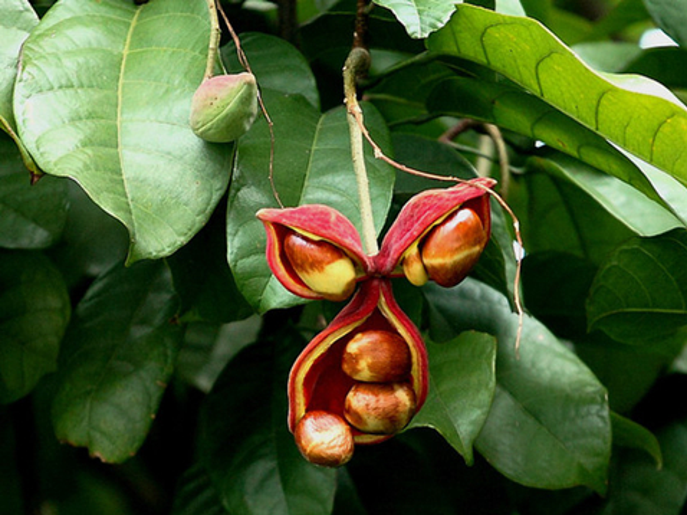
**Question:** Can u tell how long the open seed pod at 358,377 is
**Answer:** Around 57 mm, longest side.

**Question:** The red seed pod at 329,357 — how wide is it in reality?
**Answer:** Close to 40 mm.

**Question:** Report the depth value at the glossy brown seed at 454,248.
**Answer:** Approximately 484 mm.

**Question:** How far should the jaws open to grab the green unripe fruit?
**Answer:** It measures about 22 mm.

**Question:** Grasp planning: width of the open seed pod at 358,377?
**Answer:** Just about 41 mm.

